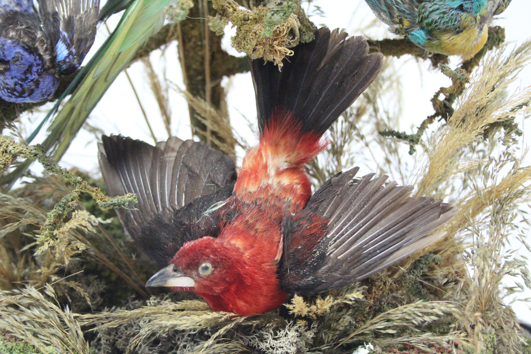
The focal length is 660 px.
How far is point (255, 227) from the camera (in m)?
0.274
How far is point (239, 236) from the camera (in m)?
0.271
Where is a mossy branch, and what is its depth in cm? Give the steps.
Location: (450, 91)
Edges: (398, 138), (504, 35)
Apparent span = √((504 − 398)² + (138 − 35)²) = 148 px
Real span ≈ 7.0 cm
Depth = focal length × real span ÷ apparent span = 660 × 7.0 ÷ 148 = 31.2 cm
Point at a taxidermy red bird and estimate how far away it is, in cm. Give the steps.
Location: (272, 195)
Edges: (131, 234), (439, 200)
Apparent span = √((439 − 131)² + (234 − 200)²) = 310 px
Real span ≈ 13.3 cm
Depth = focal length × real span ÷ apparent span = 660 × 13.3 ÷ 310 = 28.3 cm
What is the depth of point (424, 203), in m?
0.259
